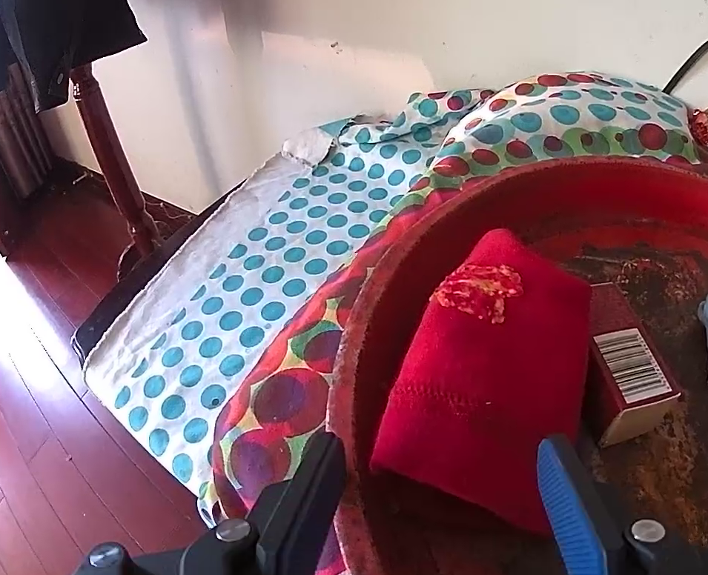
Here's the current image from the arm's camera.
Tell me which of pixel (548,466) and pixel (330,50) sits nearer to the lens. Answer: pixel (548,466)
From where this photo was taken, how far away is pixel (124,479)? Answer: 818 mm
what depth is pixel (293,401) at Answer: 192 mm
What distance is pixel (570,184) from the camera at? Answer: 241 mm
